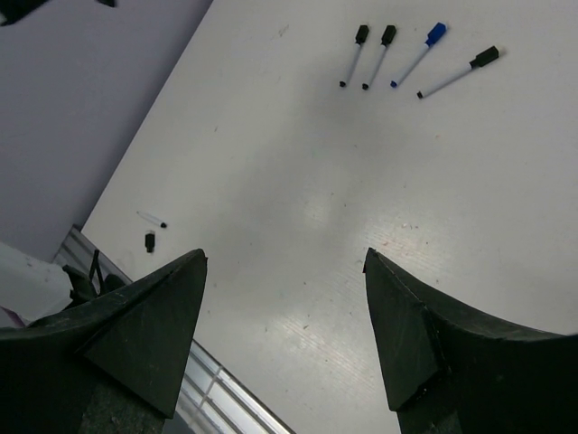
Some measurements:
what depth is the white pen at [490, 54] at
17.3 in.

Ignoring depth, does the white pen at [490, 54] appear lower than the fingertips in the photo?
No.

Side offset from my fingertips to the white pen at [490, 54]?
9.7 in right.

